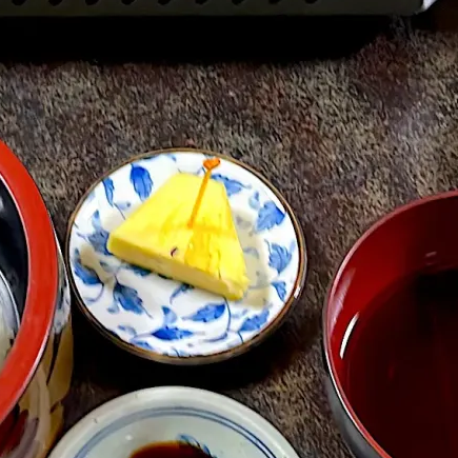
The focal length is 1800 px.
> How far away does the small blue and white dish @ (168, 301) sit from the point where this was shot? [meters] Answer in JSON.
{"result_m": 0.643}
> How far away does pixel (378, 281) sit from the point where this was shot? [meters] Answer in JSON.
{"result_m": 0.617}
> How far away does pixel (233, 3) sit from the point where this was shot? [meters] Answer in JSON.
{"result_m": 0.717}
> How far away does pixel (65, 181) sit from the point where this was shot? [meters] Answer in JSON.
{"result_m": 0.695}
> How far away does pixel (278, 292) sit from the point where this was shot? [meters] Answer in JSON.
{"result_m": 0.643}
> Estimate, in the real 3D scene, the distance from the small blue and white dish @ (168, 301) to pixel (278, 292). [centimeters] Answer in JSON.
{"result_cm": 3.9}
